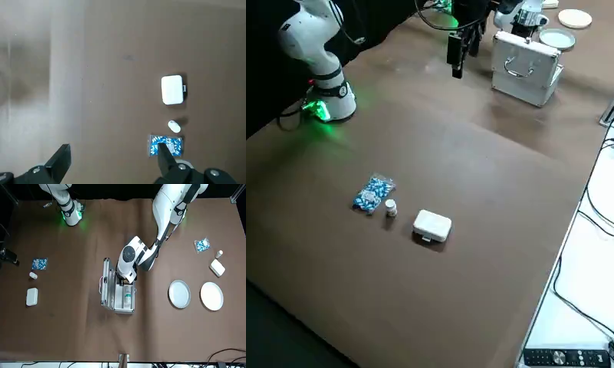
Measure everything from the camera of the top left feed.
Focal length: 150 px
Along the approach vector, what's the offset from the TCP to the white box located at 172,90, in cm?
Approx. 40.1 centimetres.
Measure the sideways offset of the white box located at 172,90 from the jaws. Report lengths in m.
0.190 metres right.
